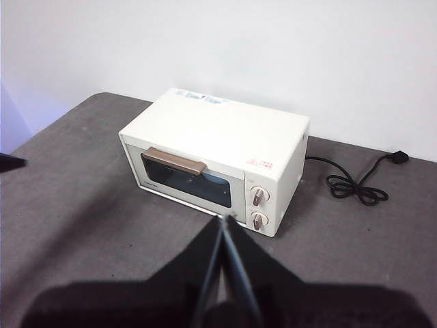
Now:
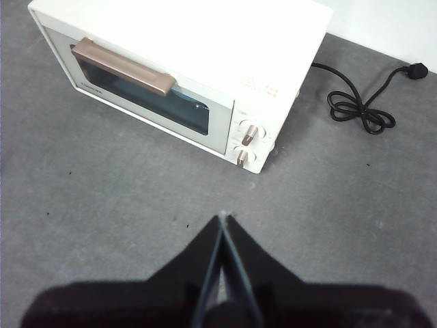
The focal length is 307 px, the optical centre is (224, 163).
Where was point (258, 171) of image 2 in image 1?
[273, 235]
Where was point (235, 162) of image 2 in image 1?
[253, 227]
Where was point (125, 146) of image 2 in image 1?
[171, 224]
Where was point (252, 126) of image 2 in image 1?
[259, 190]
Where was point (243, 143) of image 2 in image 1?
[254, 203]
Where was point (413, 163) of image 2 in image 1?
[409, 227]
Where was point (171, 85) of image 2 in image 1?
[203, 168]
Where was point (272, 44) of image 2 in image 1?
[267, 139]
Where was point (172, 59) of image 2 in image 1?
[203, 152]
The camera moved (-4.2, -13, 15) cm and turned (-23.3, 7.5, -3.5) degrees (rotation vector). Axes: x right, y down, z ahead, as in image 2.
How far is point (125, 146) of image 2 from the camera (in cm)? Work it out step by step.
Match in image 1: (171, 224)
Lens distortion: small
Corrected for the turn = (171, 224) rotated by (23.3, -7.5, 3.5) degrees = (128, 92)
Parallax in y = 92 − 146 = -54 px
Pixels from centre = 92 − 163 = -71 px
Depth = (focal length × move down − pixels from centre × move ahead) ÷ parallax = (307 × (-13) − (-71) × 15) ÷ (-54) = (-3991 − (-1065)) ÷ (-54) = -2926 ÷ (-54) = 54.2 cm
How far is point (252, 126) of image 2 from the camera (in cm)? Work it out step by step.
Match in image 1: (259, 190)
Lens distortion: small
Corrected for the turn = (259, 190) rotated by (23.3, -7.5, 3.5) degrees = (221, 63)
Parallax in y = 63 − 126 = -63 px
Pixels from centre = 63 − 163 = -100 px
Depth = (focal length × move down − pixels from centre × move ahead) ÷ parallax = (307 × (-13) − (-100) × 15) ÷ (-63) = (-3991 − (-1500)) ÷ (-63) = -2491 ÷ (-63) = 39.5 cm
